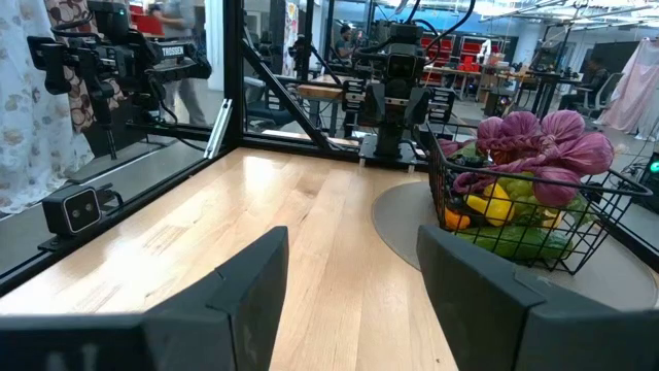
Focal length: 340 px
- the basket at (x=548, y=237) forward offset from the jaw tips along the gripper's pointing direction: 26.9 centimeters
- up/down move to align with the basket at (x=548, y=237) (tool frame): 15.1 centimeters down
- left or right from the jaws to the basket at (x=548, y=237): right
